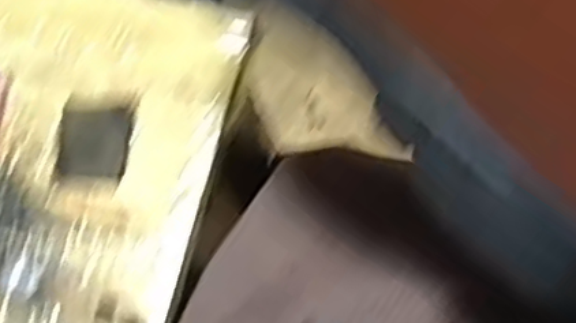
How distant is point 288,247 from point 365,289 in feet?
0.185

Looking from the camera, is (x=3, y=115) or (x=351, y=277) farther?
(x=3, y=115)

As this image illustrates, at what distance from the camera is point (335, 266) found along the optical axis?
0.504 meters

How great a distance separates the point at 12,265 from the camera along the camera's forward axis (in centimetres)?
50.3

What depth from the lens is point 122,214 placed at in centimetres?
51.9

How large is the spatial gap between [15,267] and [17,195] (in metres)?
0.058

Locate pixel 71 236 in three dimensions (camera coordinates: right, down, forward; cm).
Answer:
(-13.8, 4.8, 51.8)

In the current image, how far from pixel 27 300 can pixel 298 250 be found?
16.8 cm

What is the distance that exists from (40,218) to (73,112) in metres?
0.074

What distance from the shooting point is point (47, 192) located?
1.737 feet

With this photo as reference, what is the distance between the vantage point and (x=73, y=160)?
53.2 centimetres

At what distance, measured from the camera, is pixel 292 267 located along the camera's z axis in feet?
1.673

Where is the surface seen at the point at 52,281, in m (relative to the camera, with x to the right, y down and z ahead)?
(-0.146, 0.074, 0.502)

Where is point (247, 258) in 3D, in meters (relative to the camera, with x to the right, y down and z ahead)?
(-0.026, 0.062, 0.515)

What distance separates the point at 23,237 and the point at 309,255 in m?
0.182

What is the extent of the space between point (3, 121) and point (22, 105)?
0.017 metres

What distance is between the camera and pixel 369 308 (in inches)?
19.23

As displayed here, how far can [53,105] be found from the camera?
0.550 metres

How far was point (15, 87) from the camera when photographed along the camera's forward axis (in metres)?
0.563
